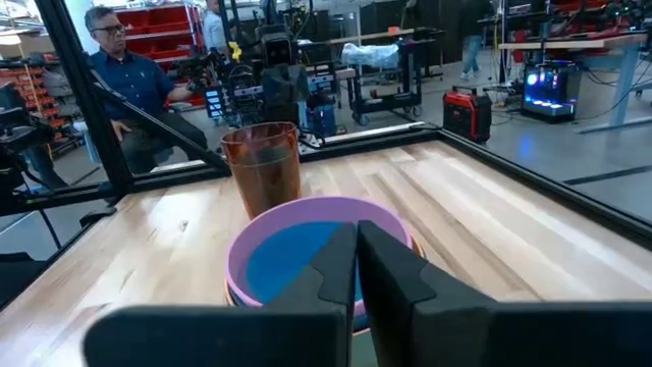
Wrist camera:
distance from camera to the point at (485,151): 0.630 m
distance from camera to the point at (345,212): 0.326 m
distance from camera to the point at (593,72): 3.146 m
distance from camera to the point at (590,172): 2.193 m
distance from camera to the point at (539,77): 3.315 m
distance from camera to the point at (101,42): 2.021 m
